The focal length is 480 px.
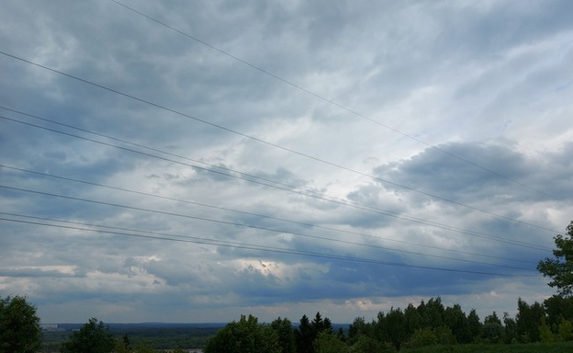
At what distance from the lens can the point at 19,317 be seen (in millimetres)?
73500

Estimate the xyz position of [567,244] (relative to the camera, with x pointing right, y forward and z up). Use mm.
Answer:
(39347, 67188, -9595)

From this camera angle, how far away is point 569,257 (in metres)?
67.4

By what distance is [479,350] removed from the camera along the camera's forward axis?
66.4 metres

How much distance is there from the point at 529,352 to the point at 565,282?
14043 millimetres

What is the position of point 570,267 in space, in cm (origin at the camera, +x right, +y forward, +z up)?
(4008, 6756, -1276)

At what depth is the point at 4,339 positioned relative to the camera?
7138 centimetres

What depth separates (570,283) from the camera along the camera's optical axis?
6688cm

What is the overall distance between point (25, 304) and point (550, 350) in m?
75.0

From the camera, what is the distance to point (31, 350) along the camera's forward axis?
7394 cm

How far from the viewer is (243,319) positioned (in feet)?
253

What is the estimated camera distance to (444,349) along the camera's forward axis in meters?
72.1

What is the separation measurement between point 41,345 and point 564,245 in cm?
8060

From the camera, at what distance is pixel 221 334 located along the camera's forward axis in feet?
244

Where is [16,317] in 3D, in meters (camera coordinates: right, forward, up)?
(-41.28, 73.12, -21.52)
